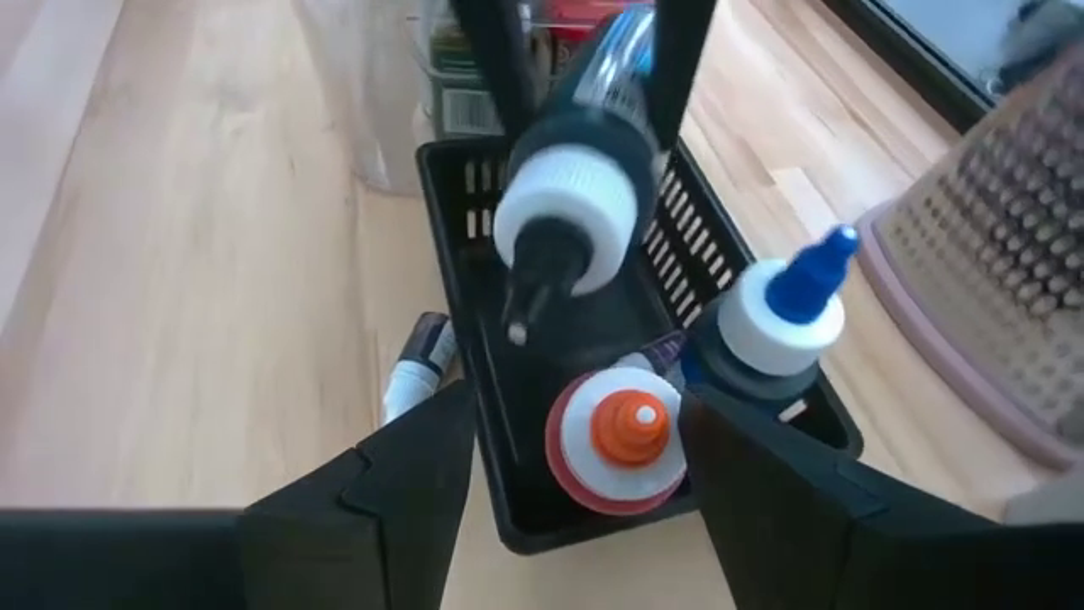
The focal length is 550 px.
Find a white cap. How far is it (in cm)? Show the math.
Pixel: (569, 185)
Opposite edges: (508, 190), (629, 240)
Apparent size = sqrt((629 - 508)^2 + (240 - 190)^2) = 131 px
Physical size ≈ 2.7 cm
Depth = focal length * physical size / apparent size = 550 * 2.7 / 131 = 11.3 cm
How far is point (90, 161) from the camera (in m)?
0.276
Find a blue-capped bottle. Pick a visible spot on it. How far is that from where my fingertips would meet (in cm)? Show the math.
Where the fingertips would meet: pixel (590, 402), depth ≈ 10.9 cm
Blue-capped bottle: pixel (766, 329), depth ≈ 13.3 cm
Forward = object depth - fingertip depth = 13.3 - 10.9 = 2.4 cm
Right of the fingertips ≈ 4.5 cm
Down from the fingertips ≈ -1.3 cm
Straight-line distance = sqrt(forward^2 + right^2 + down^2) = sqrt(2.4^2 + 4.5^2 + (-1.3)^2) = 5.3 cm
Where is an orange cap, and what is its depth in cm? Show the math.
Pixel: (630, 421)
Opposite edges: (591, 428), (668, 428)
Apparent size = 668 - 591 = 77 px
Physical size ≈ 1.5 cm
Depth = focal length * physical size / apparent size = 550 * 1.5 / 77 = 10.7 cm
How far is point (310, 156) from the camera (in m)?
0.292
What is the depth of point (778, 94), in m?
0.371
